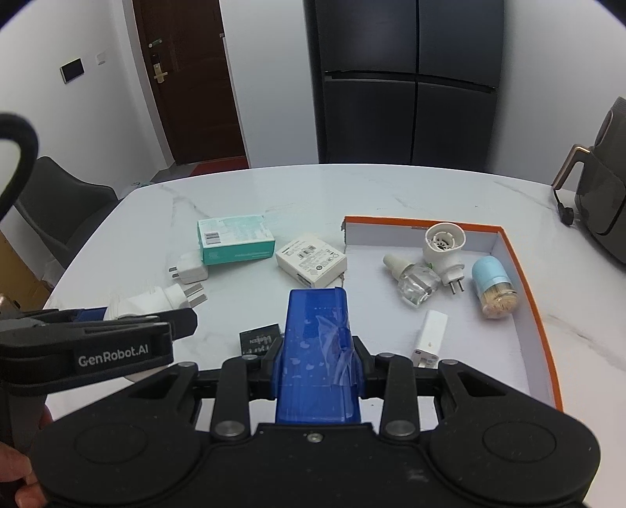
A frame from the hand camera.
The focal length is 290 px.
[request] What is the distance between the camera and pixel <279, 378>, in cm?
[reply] 10.2 centimeters or so.
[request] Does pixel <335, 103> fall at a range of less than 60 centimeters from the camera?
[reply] nope
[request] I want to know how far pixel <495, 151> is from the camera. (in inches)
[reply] About 46.5 inches.
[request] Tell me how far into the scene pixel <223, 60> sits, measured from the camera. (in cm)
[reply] About 159.3 centimeters.
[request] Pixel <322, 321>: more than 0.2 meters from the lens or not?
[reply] nope
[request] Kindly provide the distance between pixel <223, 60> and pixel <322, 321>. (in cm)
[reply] It comes to 222.5 centimeters.
